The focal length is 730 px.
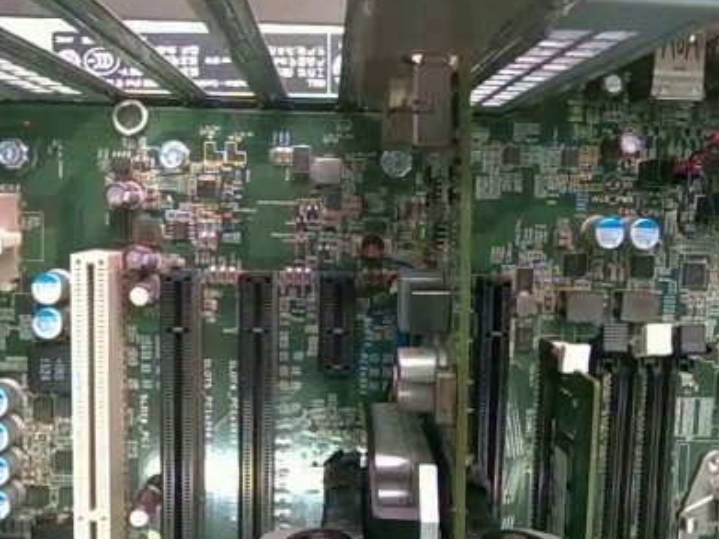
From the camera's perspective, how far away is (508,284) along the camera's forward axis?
0.186 metres

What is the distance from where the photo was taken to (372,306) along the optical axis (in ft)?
0.639

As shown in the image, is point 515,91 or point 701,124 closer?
point 515,91

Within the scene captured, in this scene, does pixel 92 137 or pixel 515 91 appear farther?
pixel 92 137

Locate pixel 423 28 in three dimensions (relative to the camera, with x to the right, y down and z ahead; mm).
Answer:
(9, -35, 105)

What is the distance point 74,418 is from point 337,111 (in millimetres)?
103

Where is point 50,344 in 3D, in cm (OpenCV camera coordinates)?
(-8.1, 2.0, 18.9)

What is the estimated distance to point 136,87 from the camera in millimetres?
172

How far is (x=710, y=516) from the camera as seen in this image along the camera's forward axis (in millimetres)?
203

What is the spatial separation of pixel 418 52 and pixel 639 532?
0.154 meters

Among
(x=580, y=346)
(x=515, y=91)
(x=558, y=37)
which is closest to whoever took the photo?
(x=558, y=37)

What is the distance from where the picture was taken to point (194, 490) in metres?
0.195

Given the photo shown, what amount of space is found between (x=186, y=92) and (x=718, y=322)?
6.08 inches

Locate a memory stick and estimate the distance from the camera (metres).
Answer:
[569,436], 0.181 metres

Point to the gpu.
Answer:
(407, 492)

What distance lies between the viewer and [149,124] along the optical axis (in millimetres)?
188

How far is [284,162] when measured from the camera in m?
0.190

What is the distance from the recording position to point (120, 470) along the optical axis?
0.628 ft

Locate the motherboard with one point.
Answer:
(295, 183)

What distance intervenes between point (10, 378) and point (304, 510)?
0.086 metres
